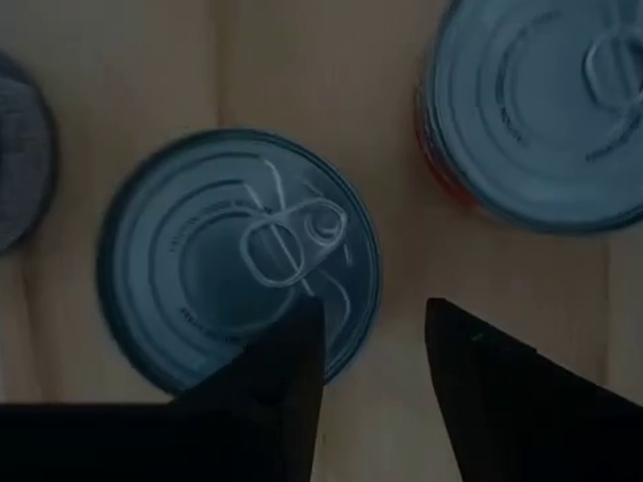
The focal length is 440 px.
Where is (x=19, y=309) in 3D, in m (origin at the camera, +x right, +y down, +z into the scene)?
(-0.115, 0.026, 0.169)

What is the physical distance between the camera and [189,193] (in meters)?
0.120

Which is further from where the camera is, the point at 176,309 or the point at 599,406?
the point at 176,309

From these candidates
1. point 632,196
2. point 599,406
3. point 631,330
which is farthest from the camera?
point 631,330

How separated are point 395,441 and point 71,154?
0.161 metres

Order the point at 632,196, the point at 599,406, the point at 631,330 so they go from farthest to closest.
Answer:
1. the point at 631,330
2. the point at 632,196
3. the point at 599,406

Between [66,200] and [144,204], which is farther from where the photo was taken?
[66,200]

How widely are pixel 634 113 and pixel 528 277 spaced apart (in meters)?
0.062

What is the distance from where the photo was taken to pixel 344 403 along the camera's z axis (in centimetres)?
16.2

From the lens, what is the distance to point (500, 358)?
7.2 centimetres

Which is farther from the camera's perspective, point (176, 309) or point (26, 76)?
point (26, 76)

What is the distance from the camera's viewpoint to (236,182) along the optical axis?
0.120 m

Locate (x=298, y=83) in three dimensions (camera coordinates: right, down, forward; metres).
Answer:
(-0.008, -0.056, 0.154)

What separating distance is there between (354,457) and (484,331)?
105 mm

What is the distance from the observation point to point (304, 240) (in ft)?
0.393

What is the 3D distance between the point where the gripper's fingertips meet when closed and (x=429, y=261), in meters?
0.054

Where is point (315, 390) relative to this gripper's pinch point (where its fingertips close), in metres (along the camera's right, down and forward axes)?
(-0.017, 0.013, -0.013)

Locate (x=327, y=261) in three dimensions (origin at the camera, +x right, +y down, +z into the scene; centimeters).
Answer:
(0.2, 0.6, 12.1)

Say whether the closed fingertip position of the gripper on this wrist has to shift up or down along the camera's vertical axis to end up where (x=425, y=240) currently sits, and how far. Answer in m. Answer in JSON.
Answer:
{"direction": "up", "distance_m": 0.020}

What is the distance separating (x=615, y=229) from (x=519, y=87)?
49mm

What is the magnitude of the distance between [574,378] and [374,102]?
114 millimetres

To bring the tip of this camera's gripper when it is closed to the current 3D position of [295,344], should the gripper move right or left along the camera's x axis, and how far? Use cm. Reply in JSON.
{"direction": "left", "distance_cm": 2.0}

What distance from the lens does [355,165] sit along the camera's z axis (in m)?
0.155

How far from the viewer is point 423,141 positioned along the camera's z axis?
0.142 meters

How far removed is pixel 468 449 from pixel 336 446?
0.095 m

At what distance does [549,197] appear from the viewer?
0.120 meters

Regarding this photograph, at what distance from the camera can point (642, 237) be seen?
0.487 feet
